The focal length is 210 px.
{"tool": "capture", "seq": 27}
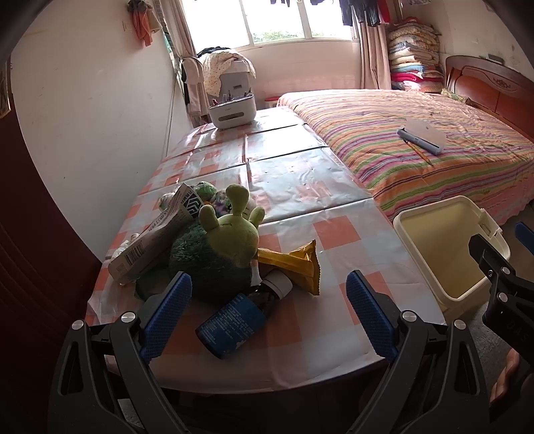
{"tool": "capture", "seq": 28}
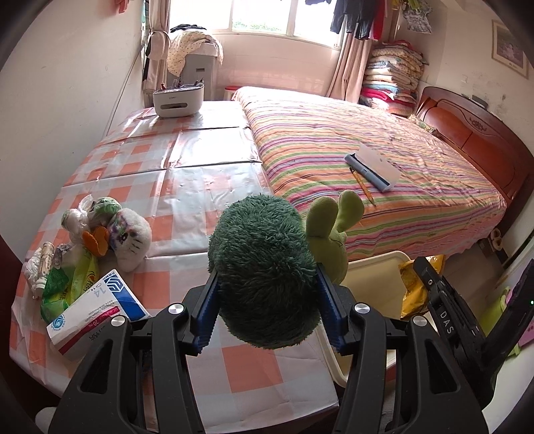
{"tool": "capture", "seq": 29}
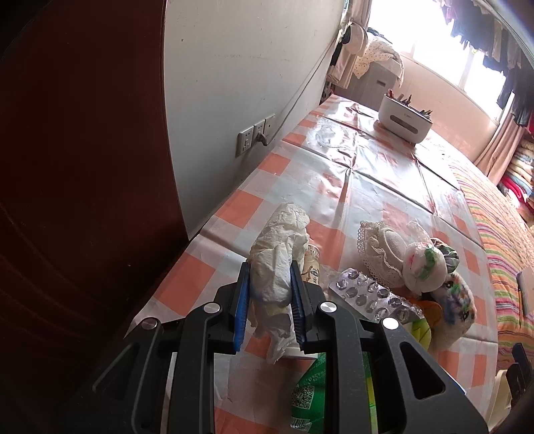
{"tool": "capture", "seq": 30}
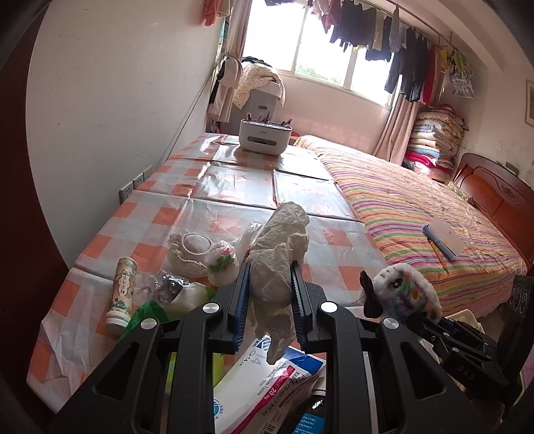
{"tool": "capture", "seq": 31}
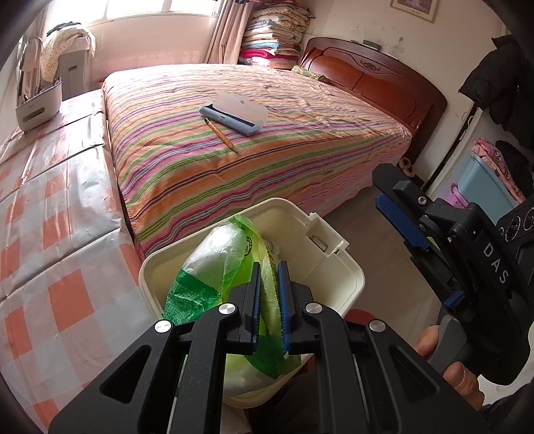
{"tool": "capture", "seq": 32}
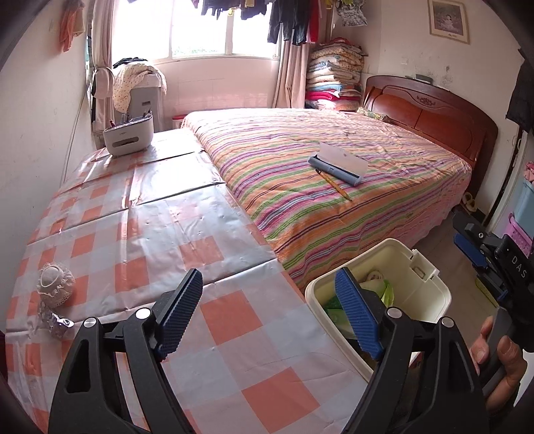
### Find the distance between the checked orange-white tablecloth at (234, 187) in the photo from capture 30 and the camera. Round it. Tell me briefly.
About 20 inches from the camera.

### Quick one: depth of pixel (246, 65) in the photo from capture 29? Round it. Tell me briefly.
About 17 inches.

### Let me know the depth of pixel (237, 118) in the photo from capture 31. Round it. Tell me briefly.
Around 16 inches.

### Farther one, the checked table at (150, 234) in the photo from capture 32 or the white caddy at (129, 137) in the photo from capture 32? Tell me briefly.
Probably the white caddy.

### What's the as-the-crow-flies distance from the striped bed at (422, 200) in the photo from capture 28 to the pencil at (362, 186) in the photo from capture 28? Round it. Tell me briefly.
Close to 9 inches.

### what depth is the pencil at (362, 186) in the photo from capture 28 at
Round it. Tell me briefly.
About 18 inches from the camera.

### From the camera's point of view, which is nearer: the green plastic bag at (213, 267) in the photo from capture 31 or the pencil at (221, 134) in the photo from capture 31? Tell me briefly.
Going with the green plastic bag.

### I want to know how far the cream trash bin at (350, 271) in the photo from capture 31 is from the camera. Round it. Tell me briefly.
Around 10 inches.

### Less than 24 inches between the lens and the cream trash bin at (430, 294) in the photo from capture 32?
yes

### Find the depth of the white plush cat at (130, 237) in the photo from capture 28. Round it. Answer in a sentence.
It's roughly 9 inches from the lens.

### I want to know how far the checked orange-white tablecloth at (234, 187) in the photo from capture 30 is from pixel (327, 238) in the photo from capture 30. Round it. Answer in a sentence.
It comes to 10 inches.

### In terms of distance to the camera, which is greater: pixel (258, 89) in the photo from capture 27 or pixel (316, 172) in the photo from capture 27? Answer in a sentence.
Pixel (258, 89) in the photo from capture 27, it's more distant.

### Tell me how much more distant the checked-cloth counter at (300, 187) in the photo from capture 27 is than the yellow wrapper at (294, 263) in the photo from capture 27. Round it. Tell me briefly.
Just about 7 inches.

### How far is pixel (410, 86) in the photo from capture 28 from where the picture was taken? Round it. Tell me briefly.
Looks like 67 inches.

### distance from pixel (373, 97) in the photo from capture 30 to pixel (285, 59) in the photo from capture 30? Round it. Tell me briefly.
Close to 53 inches.

